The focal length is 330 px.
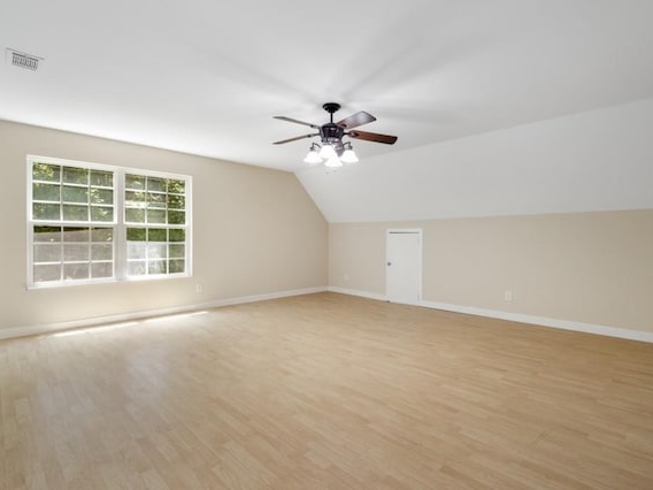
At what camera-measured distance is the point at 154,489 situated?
1.75m

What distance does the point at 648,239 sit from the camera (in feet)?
13.2

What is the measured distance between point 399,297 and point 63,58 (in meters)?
5.79

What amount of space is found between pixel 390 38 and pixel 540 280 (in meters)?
4.22

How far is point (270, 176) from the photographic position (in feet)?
22.6

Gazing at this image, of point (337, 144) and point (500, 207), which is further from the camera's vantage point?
point (500, 207)

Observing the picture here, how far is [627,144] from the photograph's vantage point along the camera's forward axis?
3.57m

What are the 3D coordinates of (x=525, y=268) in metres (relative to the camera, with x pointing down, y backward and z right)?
(0.36, -4.99, 3.07)

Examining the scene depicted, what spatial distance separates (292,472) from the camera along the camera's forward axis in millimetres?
1858

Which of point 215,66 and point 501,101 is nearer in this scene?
point 215,66

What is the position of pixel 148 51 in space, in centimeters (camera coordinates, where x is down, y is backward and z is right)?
(-148, -262, -135)

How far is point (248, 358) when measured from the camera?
3633 mm

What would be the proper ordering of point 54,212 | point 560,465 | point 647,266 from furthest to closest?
point 54,212
point 647,266
point 560,465

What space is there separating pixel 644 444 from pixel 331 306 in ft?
15.4

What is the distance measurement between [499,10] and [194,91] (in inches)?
105

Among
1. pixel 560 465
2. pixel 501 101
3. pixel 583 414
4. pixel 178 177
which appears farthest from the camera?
pixel 178 177

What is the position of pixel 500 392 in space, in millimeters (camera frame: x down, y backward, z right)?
(1234, -2725, 1458)

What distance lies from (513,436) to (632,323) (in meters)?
3.37

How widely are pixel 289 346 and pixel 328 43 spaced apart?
10.3ft

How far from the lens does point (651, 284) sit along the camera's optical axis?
3978mm

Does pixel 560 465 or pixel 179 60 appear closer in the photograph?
pixel 560 465

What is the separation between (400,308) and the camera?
6.08 meters

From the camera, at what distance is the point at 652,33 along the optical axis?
2.19 metres
